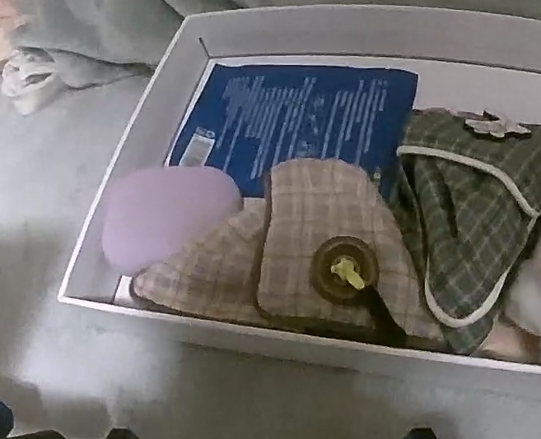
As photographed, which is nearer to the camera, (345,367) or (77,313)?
(345,367)

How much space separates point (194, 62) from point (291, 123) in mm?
84

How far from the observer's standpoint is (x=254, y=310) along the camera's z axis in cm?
18.9

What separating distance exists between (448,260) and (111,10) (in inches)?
11.80

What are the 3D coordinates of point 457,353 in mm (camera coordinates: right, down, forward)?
(65, 45, 162)

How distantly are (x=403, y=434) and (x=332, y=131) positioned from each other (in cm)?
15.5

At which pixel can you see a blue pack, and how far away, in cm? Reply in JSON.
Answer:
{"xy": [299, 115], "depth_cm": 27.3}

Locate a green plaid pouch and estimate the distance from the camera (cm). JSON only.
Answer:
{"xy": [480, 181], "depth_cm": 17.3}

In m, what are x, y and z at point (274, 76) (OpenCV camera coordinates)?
(0.002, -0.087, 0.298)

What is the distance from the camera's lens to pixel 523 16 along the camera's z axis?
23.8cm

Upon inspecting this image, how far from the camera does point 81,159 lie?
1.116 feet

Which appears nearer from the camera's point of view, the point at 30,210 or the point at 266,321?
the point at 266,321

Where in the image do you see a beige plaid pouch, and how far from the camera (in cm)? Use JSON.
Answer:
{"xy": [307, 255], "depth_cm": 18.3}

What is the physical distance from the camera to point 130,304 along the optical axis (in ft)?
0.781

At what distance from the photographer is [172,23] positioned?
0.330 metres

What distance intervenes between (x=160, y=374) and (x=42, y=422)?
70 millimetres

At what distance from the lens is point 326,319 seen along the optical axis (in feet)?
0.580

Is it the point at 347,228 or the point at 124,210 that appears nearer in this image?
the point at 347,228

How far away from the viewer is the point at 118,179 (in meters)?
0.248

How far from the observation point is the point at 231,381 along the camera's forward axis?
207mm

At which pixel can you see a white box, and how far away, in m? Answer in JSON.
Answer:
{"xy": [356, 349], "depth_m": 0.167}
